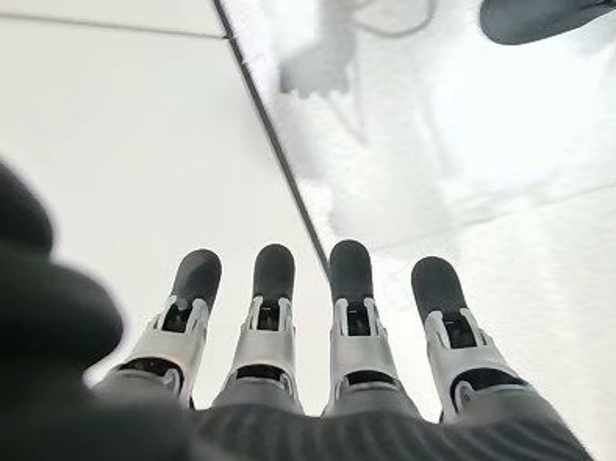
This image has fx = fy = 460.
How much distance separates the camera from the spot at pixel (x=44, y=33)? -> About 25cm.
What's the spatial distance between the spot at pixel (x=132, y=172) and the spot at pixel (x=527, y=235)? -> I'd say 42cm.
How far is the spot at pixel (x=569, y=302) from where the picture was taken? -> 53cm, roughly.
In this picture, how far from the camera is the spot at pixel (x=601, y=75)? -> Approximately 47cm.
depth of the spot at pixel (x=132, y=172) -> Maybe 28cm.
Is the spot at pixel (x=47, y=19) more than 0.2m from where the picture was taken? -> yes
